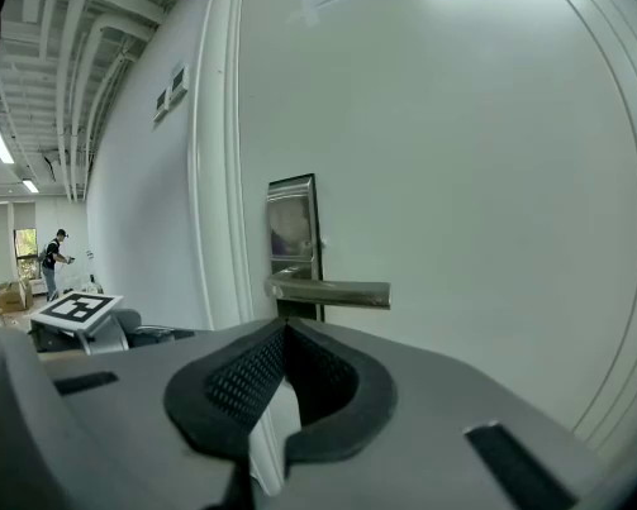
Query: Who's closer to the camera, point x=412, y=91 or point x=284, y=94? Answer in a sentence.
Result: In this photo, of point x=412, y=91 and point x=284, y=94, the one closer to the camera is point x=412, y=91.
Query: How far apart, point to point, are point x=210, y=323 and point x=313, y=222 in meters? Round it. Answer in a sentence.
Result: Point x=210, y=323 and point x=313, y=222 are 0.29m apart.
Query: Point x=210, y=323 — depth in meters? Round it. Answer in a sentence.
Result: Seen from the camera, point x=210, y=323 lies at a depth of 0.33m.
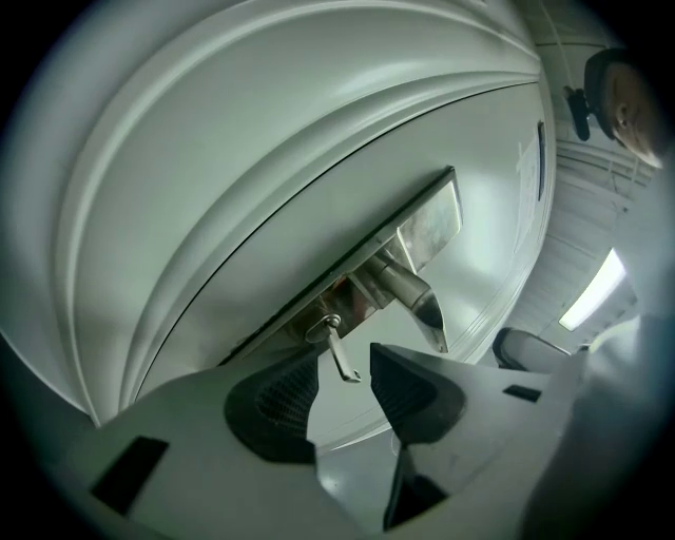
Query: Who's closer to the camera, point x=471, y=315 or point x=411, y=124? Answer in a sentence.
Result: In this photo, of point x=471, y=315 and point x=411, y=124, the one closer to the camera is point x=411, y=124.
Query: How far apart, point to point, are point x=253, y=275 and point x=401, y=139 in meters? Round it. Answer in a sentence.
Result: Point x=253, y=275 and point x=401, y=139 are 0.16m apart.
Query: Point x=448, y=158 — depth in meters? Round it. Answer in a sentence.
Result: Seen from the camera, point x=448, y=158 lies at a depth of 0.13m.
